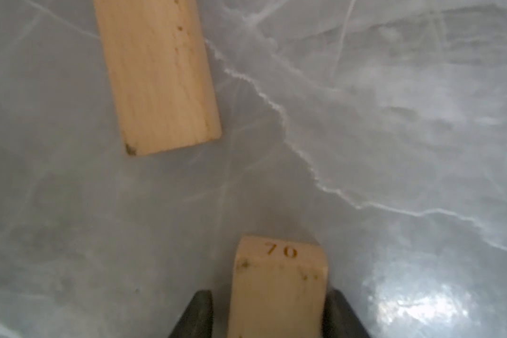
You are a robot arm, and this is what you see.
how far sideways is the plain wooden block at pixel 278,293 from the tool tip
0.003 meters right.
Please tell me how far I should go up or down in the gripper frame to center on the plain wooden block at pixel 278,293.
0.014 meters up.
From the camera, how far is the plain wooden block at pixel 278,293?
0.084 meters.
